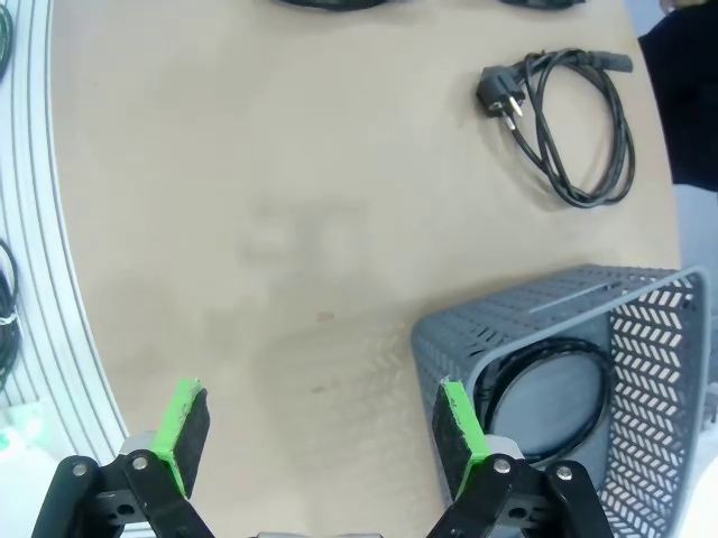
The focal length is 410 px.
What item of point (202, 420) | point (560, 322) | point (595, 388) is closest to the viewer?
point (202, 420)

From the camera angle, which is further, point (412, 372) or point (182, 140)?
point (412, 372)

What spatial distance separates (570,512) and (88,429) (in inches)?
21.36

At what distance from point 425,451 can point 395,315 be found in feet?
0.423

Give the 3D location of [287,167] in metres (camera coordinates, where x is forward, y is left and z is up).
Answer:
(0.290, 0.052, 0.083)

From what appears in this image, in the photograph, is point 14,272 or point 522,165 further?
point 14,272

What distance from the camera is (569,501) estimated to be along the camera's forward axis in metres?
0.078

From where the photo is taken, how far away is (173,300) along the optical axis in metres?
0.287

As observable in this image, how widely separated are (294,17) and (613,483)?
0.573 m

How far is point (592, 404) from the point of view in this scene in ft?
1.186

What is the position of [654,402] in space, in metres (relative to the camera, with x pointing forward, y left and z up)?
(0.299, -0.277, -0.115)

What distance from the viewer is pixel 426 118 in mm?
303

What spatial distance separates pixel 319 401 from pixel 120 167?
0.241 meters

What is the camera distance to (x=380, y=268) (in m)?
0.311

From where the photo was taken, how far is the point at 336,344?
0.312 meters

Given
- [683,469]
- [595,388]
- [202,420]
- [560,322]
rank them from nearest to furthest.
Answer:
1. [202,420]
2. [560,322]
3. [683,469]
4. [595,388]

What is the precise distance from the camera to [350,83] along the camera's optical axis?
0.290 meters

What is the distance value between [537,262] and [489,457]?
276mm

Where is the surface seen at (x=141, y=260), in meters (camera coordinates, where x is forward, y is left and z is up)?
(0.280, 0.164, 0.015)

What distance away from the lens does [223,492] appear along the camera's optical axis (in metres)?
0.311

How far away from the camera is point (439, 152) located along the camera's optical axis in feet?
1.009

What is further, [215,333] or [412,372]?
[412,372]

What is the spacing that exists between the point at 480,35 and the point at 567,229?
19.0 cm
